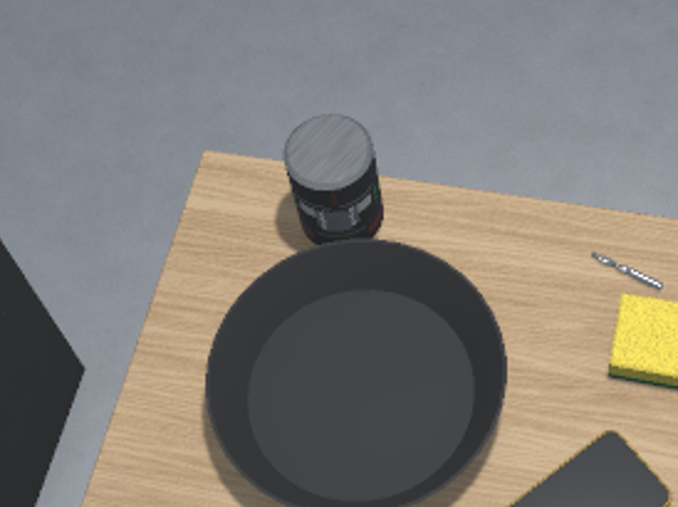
(1) distance from the sponge located at (676,345) to the surface at (659,374) in m? Answer in a sentence.
Solution: Measured in 3D, the distance from the sponge located at (676,345) to the surface at (659,374) is 0.029 meters.
(2) Range to the pan located at (347,404) in m? Answer in a sentence.
Solution: The pan located at (347,404) sits 1.122 meters from the camera.
(3) Estimate how far from the lens the can located at (335,179) is. In m, please. Answer in a sentence.
Solution: From the look of it, the can located at (335,179) is 1.102 meters from the camera.
(4) From the viewpoint of this shot, is the surface at (382,278) under 0.52 meters away? True or false?
Solution: false
(5) What's the camera depth reading for the sponge located at (676,345) in m? Answer in a sentence.
Solution: The scene depth at the sponge located at (676,345) is 1.089 meters.
(6) Depth to the surface at (355,270), please. In m, please. Answer in a sentence.
Solution: The surface at (355,270) sits 1.162 meters from the camera.
